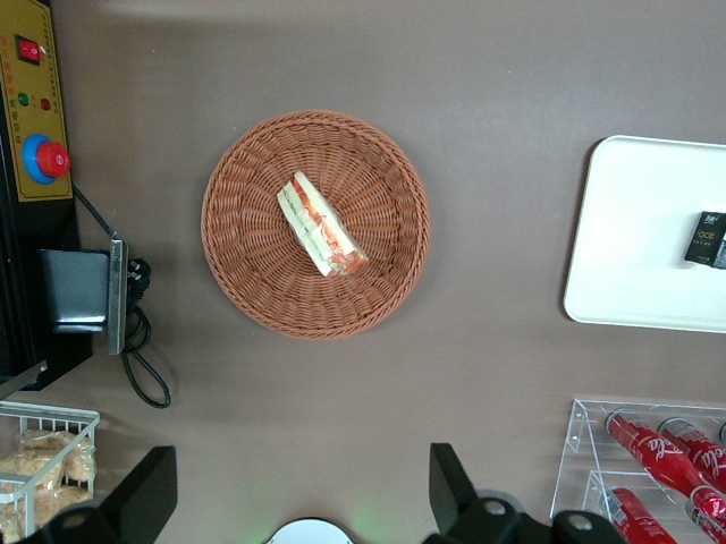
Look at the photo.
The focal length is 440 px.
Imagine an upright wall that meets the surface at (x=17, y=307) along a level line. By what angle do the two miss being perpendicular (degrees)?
88 deg
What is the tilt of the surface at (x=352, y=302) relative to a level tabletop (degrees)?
39 deg
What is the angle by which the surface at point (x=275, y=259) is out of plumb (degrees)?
86 deg
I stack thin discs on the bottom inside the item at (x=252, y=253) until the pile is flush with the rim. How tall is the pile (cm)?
4.6cm
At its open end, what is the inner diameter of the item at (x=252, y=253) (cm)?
27.1cm
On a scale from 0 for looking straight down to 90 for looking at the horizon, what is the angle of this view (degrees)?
11 deg
